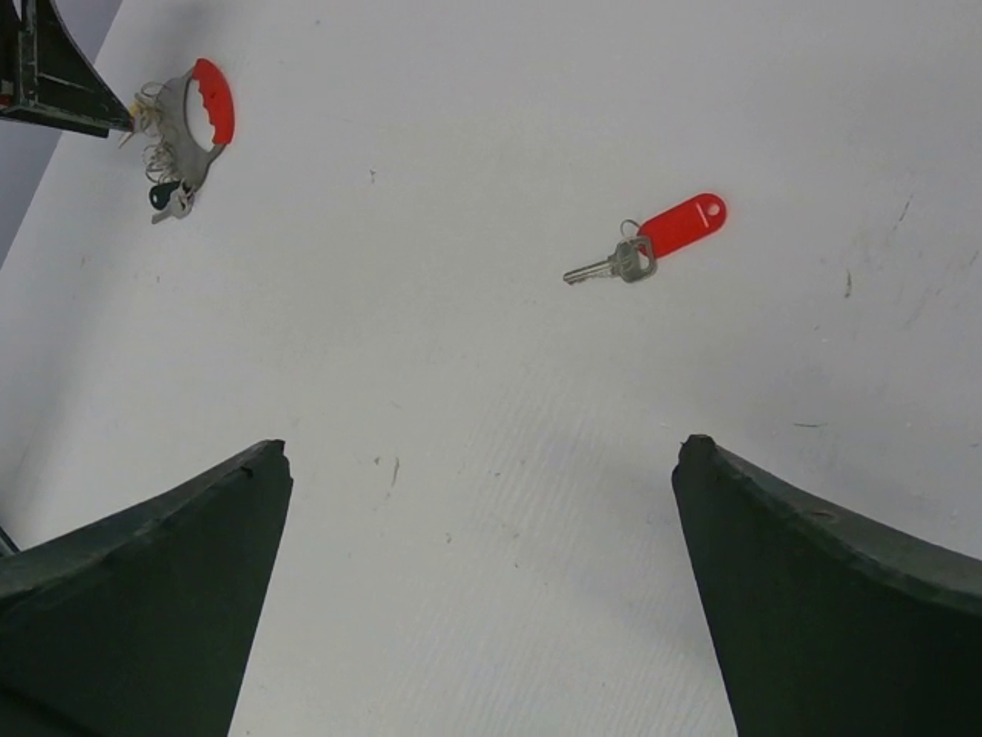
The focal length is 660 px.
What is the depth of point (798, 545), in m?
0.092
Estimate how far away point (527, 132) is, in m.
0.424
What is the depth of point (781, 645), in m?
0.098
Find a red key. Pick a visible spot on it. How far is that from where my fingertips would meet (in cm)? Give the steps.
Where the fingertips would meet: pixel (480, 454), depth: about 14.9 cm
Red key: pixel (691, 221), depth: about 35.1 cm
Forward = object depth - fingertip depth = 35.1 - 14.9 = 20.2 cm
Right of the fingertips: about 11.0 cm
Down from the fingertips: about -9.9 cm
Total distance = sqrt(forward^2 + right^2 + down^2) = sqrt(20.2^2 + 11.0^2 + (-9.9)^2) = 25.0 cm
